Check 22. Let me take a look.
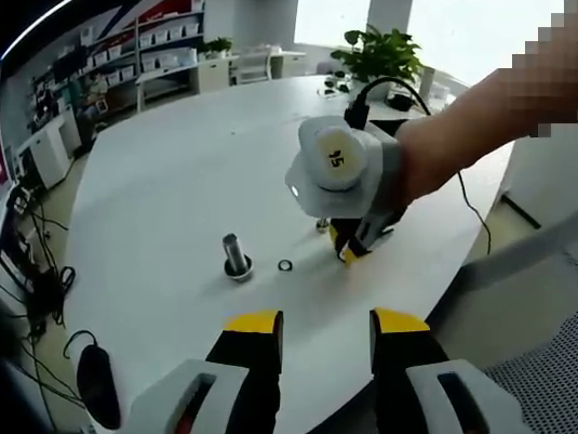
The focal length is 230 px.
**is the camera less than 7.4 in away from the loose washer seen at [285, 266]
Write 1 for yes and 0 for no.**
0

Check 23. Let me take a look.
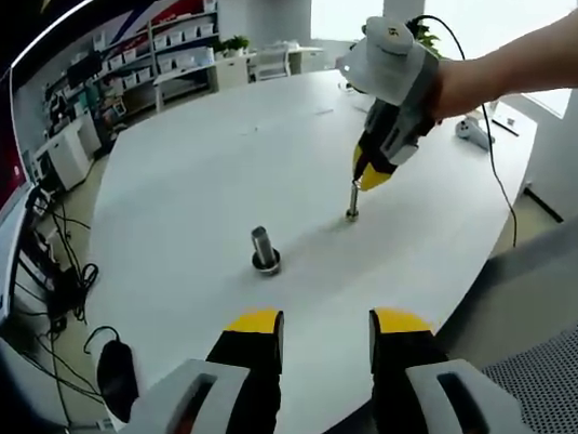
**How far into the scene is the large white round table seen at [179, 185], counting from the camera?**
The camera is separated from the large white round table seen at [179, 185] by 17 in.

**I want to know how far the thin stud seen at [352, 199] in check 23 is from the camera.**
From the lens, the thin stud seen at [352, 199] in check 23 is about 12 in away.

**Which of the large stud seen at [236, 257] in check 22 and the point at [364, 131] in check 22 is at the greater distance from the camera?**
For the large stud seen at [236, 257] in check 22 versus the point at [364, 131] in check 22, the deeper object is the large stud seen at [236, 257] in check 22.

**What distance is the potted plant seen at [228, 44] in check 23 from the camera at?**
The camera is separated from the potted plant seen at [228, 44] in check 23 by 105 in.

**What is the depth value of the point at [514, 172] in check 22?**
In camera coordinates, the point at [514, 172] in check 22 has a depth of 55 in.

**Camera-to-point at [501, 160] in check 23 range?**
The point at [501, 160] in check 23 appears at a camera distance of 17 in.

